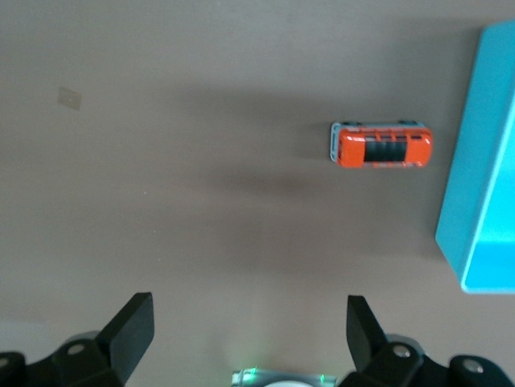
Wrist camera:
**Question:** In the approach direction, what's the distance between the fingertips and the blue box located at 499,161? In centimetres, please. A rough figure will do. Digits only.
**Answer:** 16

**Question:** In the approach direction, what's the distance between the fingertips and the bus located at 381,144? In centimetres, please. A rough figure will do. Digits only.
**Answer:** 23

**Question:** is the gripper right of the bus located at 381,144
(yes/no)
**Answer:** No.

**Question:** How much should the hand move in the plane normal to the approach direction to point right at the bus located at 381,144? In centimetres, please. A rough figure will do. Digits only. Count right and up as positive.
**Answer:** (+14, +8)

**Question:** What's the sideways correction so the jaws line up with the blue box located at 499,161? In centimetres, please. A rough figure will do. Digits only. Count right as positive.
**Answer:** +23

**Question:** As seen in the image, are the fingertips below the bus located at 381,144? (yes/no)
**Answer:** Yes.

